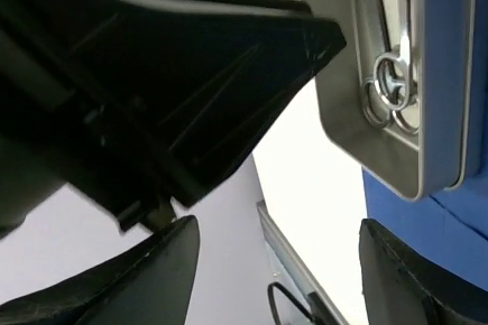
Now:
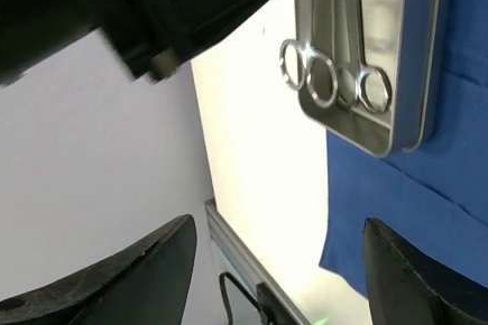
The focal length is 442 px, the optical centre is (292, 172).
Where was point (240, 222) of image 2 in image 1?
[290, 229]
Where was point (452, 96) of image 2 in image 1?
out of view
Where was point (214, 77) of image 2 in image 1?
hidden
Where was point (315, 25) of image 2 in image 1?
hidden
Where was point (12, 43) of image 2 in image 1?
moved
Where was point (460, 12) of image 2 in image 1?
out of view
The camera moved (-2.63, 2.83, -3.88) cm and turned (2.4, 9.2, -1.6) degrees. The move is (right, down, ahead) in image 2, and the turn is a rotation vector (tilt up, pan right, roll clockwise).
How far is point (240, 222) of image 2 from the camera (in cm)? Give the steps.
Same point in image 1: (290, 229)
Lens distortion: small
Without the rotation = (290, 229) rotated by (-2.4, -9.2, 1.6) degrees = (216, 248)
Shift in y = 248 - 222 = 26 px
Pixels from centre = 248 - 172 = 76 px
Depth = (focal length * move down - pixels from centre * move ahead) / shift = (442 * 2.83 - 76 * (-3.88)) / 26 = (1250.86 - (-294.88)) / 26 = 1545.74 / 26 = 59.5 cm
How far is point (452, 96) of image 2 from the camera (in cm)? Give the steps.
Same point in image 1: out of view, so can't triangulate
Estimated depth: about 21.1 cm
